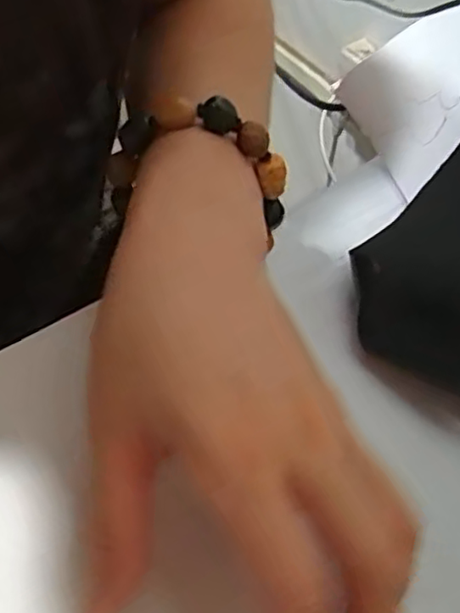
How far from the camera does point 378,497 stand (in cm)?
17.8

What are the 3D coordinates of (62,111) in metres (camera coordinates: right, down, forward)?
(-0.062, -0.072, 0.247)

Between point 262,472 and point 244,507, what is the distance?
11 mm

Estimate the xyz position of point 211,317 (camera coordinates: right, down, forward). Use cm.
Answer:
(-0.5, 0.4, 19.1)

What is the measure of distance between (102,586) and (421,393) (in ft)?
0.506

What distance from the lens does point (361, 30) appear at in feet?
2.708

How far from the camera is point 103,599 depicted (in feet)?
0.632

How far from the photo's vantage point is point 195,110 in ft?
0.827

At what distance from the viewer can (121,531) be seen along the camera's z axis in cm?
19.4

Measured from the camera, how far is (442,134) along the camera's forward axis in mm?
341

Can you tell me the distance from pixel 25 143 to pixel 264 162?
92 mm

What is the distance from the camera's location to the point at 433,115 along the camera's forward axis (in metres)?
0.345

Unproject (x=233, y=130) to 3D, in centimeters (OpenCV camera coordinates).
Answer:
(0.2, -6.8, 25.5)

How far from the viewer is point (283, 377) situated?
18.7 centimetres

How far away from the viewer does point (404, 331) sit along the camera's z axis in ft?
0.953
